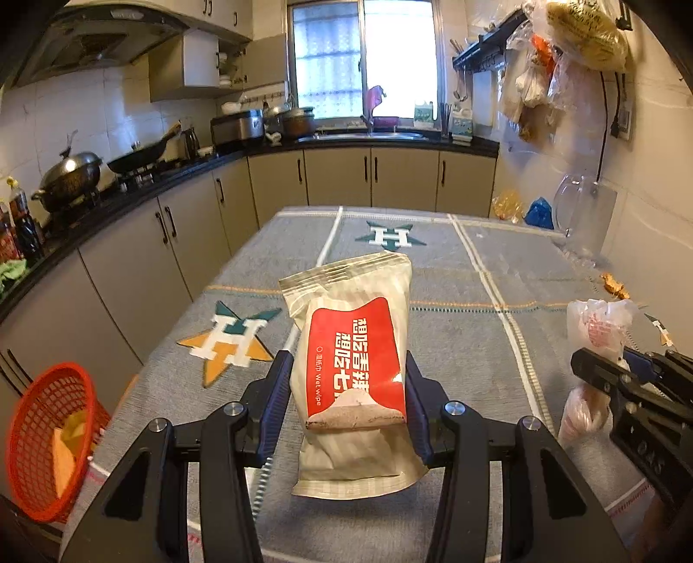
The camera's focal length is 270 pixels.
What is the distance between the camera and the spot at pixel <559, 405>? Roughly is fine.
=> about 15 cm
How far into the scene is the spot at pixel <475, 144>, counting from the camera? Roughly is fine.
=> about 141 cm
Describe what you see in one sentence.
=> In a kitchen with beige cabinets and a dark counter, my black gripper holds a cream packet with a red label over a table covered by a grey cloth with star designs, while another black gripper at the right is near a clear plastic bag.
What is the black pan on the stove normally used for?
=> It is normally used for frying or cooking food.
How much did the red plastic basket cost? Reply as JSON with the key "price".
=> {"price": "can't tell from the photo"}
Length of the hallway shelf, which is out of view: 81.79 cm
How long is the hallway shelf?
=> 81.79 cm
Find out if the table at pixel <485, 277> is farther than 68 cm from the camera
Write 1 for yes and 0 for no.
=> 0
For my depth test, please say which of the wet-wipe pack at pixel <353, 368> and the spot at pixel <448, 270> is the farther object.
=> the spot at pixel <448, 270>
